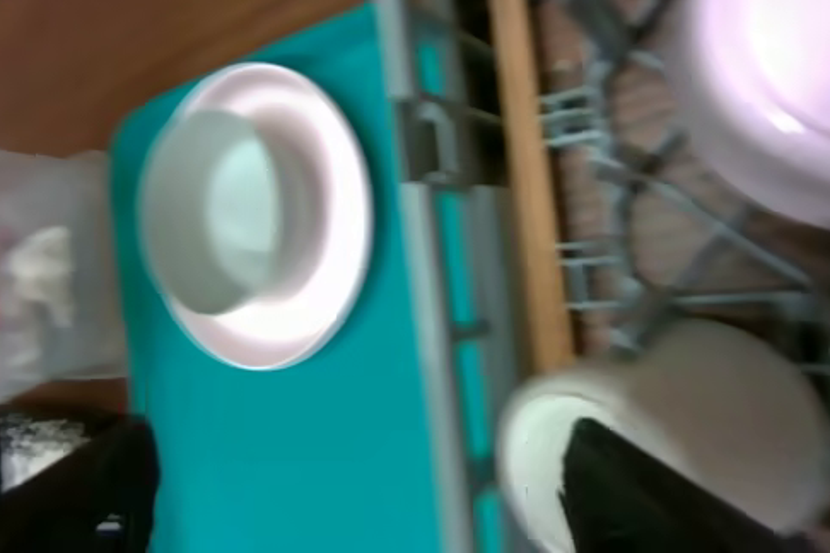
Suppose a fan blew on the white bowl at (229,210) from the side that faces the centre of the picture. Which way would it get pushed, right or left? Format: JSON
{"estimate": "left"}
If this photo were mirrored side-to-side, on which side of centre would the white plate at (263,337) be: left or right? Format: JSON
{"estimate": "right"}
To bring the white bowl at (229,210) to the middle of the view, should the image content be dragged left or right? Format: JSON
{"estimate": "right"}
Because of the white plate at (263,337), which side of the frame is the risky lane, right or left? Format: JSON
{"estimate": "left"}
